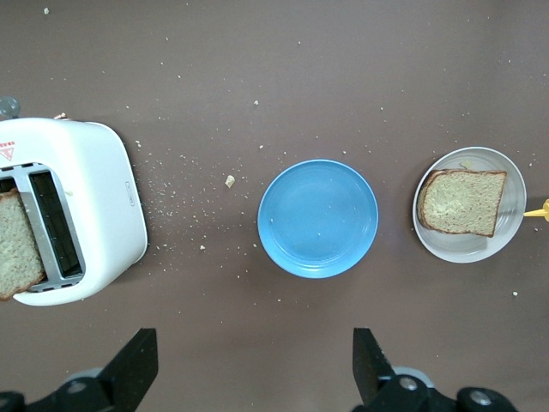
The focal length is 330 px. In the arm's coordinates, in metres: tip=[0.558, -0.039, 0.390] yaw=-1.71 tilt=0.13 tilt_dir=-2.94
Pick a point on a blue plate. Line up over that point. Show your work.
Blue plate: pixel (317, 219)
Spot straight below the gripper: (260, 198)
Gap right in the image ≈ 0.094 m
Gap up in the image ≈ -0.037 m
Image right, in the arm's axes = (cos(yaw), sin(yaw)) = (cos(-1.71), sin(-1.71)) = (-0.139, -0.990)
Image up, in the arm's axes = (-sin(yaw), cos(yaw)) = (0.990, -0.139)
Move = gap right · image right + gap up · image up = 0.094 · (-0.139, -0.990) + (-0.037) · (0.990, -0.139) = (-0.050, -0.088) m
New position = tip + move = (0.558, -0.039) + (-0.050, -0.088) = (0.508, -0.127) m
Length of the move = √((-0.050)² + (-0.088)²) = 0.101 m
Lined up already (within 0.02 m)? 0.101 ≥ 0.02, so no
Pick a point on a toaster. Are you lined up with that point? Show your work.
Toaster: pixel (67, 166)
Spot straight below the gripper: (260, 198)
Gap right in the image ≈ -0.214 m
Gap up in the image ≈ 0.071 m
Image right, in the arm's axes = (cos(yaw), sin(yaw)) = (cos(-1.71), sin(-1.71)) = (-0.139, -0.990)
Image up, in the arm's axes = (-sin(yaw), cos(yaw)) = (0.990, -0.139)
Move = gap right · image right + gap up · image up = -0.214 · (-0.139, -0.990) + 0.071 · (0.990, -0.139) = (0.100, 0.202) m
New position = tip + move = (0.558, -0.039) + (0.100, 0.202) = (0.658, 0.163) m
Length of the move = √(0.100² + 0.202²) = 0.225 m
Lined up (within 0.02 m)? 0.225 ≥ 0.02, so no
